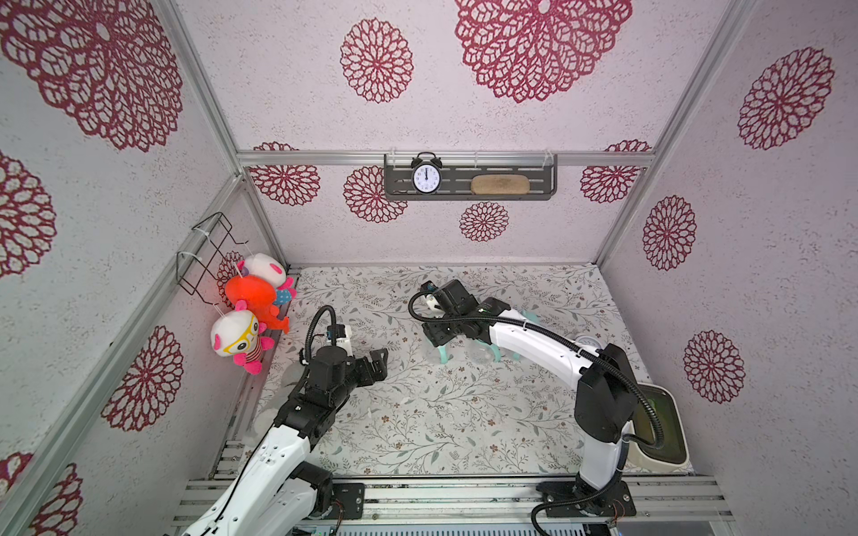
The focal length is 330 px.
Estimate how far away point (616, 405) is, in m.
0.487
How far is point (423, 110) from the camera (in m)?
0.860
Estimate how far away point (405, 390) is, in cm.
93.4
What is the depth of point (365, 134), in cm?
90.9
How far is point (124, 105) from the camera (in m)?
0.615
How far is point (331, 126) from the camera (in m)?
0.895
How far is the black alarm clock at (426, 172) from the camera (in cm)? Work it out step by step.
Opposite edges: (426, 151), (426, 194)
Physical size: about 12.6 cm
Apparent size = 194 - 151 = 43 px
Depth = focal length * physical size / apparent size = 330 * 12.6 / 43 = 96.7 cm
